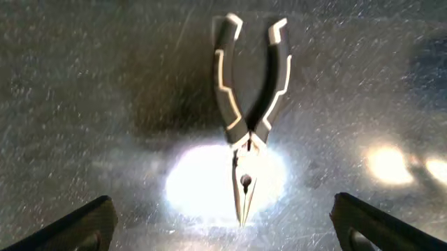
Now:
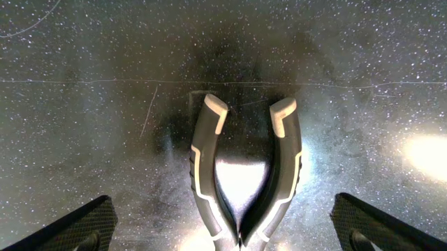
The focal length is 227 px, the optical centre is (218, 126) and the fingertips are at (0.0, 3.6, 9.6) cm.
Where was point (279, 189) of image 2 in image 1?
[277, 84]
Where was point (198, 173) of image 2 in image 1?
[221, 68]
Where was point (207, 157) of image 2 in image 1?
[228, 57]
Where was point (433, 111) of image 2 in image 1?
[371, 38]
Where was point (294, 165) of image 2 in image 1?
[287, 64]
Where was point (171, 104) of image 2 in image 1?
[199, 26]
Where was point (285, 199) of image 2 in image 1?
[281, 90]
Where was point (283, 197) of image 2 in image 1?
[280, 89]
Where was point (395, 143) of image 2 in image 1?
[350, 61]
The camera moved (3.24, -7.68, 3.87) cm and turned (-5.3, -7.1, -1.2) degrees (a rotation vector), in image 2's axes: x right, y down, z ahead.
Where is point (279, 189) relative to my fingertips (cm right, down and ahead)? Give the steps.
Match in image 1: (277, 84)
Lens distortion: small
With the camera's turn undone = (277, 84) rotated by (5.3, 7.1, 1.2) degrees = (311, 61)
Shift in y = 61 - 189 = -128 px
Pixels from centre = 61 - 126 = -65 px
Depth = (focal length · move down - pixels from centre · move ahead) / shift = (227 · (-7.68) - (-65) · 3.87) / (-128) = (-1743.36 - (-251.55)) / (-128) = -1491.81 / (-128) = 11.7 cm
Right of the camera = (x - centre x) · depth / focal length = (279 - 218) · 11.7 / 227 = 3.1 cm
Down from the camera = (y - centre y) · depth / focal length = (189 - 126) · 11.7 / 227 = 3.2 cm
Offset = (right, down, depth) - fingertips = (3.1, 3.2, 11.7) - (0.0, 3.6, 9.6) = (3.1, -0.4, 2.1) cm
Is that point where the fingertips would close? no
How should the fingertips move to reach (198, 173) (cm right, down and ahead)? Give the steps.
Match in image 1: (221, 68)
Lens distortion: small
With the camera's turn undone = (221, 68) rotated by (5.3, 7.1, 1.2) degrees = (251, 45)
Shift in y = 45 - 173 = -128 px
Pixels from centre = 45 - 126 = -81 px
Depth = (focal length · move down - pixels from centre · move ahead) / shift = (227 · (-7.68) - (-81) · 3.87) / (-128) = (-1743.36 - (-313.47)) / (-128) = -1429.89 / (-128) = 11.2 cm
Right of the camera = (x - centre x) · depth / focal length = (198 - 218) · 11.2 / 227 = -1.0 cm
Down from the camera = (y - centre y) · depth / focal length = (173 - 126) · 11.2 / 227 = 2.3 cm
Offset = (right, down, depth) - fingertips = (-1.0, 2.3, 11.2) - (0.0, 3.6, 9.6) = (-1.0, -1.3, 1.6) cm
Is that point where the fingertips would close? no
